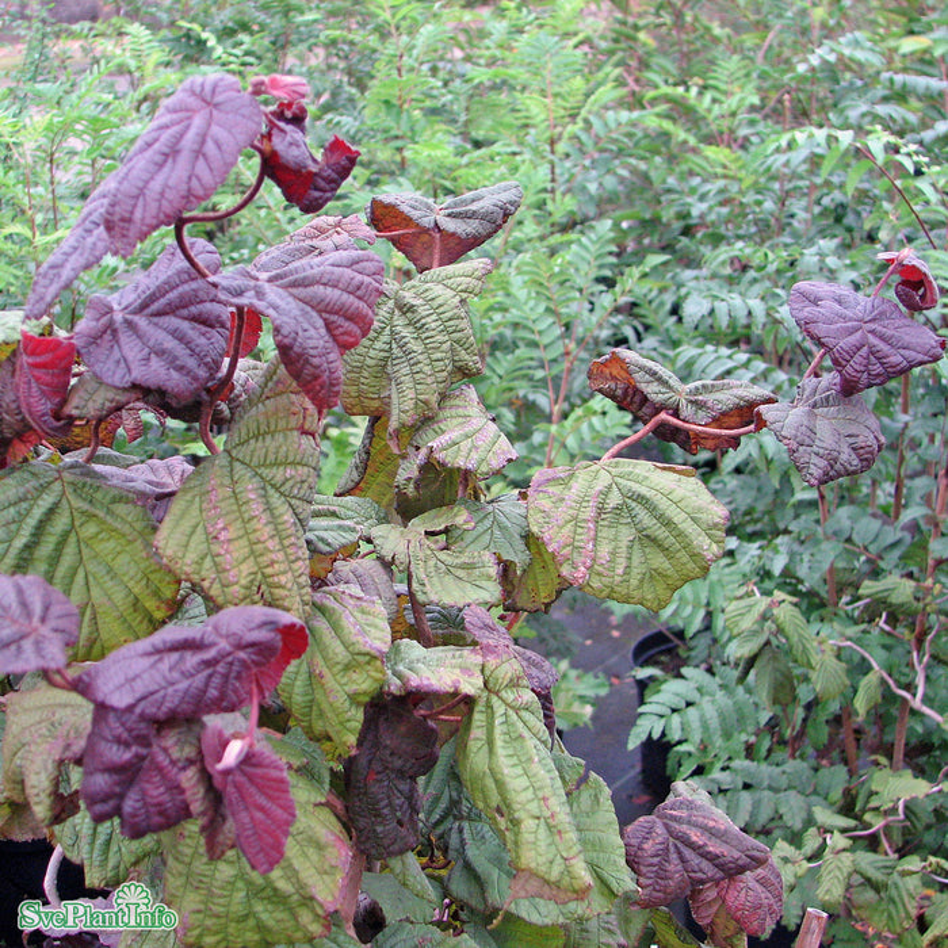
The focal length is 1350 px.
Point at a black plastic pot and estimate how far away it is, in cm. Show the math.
Pixel: (650, 745)
Endpoints: (653, 633), (657, 801)
Size in the image = √((657 − 653)² + (801 − 633)²) = 168 px
Physical size ≈ 18.2 cm
Distance from the camera = focal length × physical size / size in the image = 1350 × 18.2 / 168 = 146.2 cm
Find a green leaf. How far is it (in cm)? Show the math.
Pixel: (251, 504)
Endpoints: (221, 607), (286, 374)
Size in the image = √((286 − 221)² + (607 − 374)²) = 242 px
Physical size ≈ 10.1 cm
Distance from the camera = focal length × physical size / size in the image = 1350 × 10.1 / 242 = 56.3 cm
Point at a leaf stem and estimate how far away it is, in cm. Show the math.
Pixel: (675, 424)
Endpoints: (600, 458), (753, 425)
Size in the image = √((753 − 600)² + (458 − 425)²) = 157 px
Physical size ≈ 7.9 cm
Distance from the camera = focal length × physical size / size in the image = 1350 × 7.9 / 157 = 67.9 cm
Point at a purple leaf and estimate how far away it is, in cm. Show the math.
Pixel: (199, 665)
Endpoints: (80, 692), (305, 635)
Size in the image = √((305 − 80)² + (692 − 635)²) = 232 px
Physical size ≈ 8.6 cm
Distance from the camera = focal length × physical size / size in the image = 1350 × 8.6 / 232 = 50.0 cm
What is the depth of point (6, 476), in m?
0.570
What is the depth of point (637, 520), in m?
0.639
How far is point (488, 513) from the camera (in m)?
0.682
